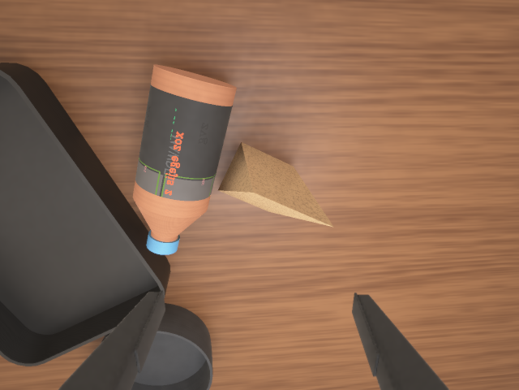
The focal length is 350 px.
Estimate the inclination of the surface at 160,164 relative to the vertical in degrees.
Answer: about 69 degrees
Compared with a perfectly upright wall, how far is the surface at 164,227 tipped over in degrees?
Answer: about 57 degrees
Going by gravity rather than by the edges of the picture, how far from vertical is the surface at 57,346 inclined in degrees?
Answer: about 0 degrees
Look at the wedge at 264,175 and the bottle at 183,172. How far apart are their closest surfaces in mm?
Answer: about 11 mm
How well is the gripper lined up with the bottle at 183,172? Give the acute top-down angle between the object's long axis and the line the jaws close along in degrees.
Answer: about 74 degrees
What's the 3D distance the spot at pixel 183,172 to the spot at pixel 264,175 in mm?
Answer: about 67 mm
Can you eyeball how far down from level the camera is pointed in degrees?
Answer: about 68 degrees
